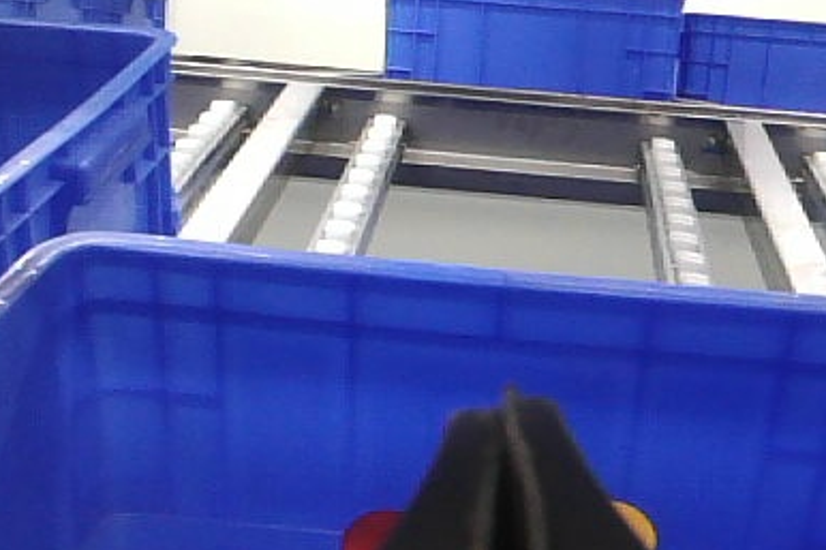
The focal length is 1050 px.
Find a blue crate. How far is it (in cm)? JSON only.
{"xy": [454, 28], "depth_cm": 153.7}
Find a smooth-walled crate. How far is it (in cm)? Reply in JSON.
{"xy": [73, 529], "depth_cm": 52.3}
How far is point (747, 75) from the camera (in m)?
1.863
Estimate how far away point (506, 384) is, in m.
0.505
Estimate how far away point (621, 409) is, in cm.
50.6
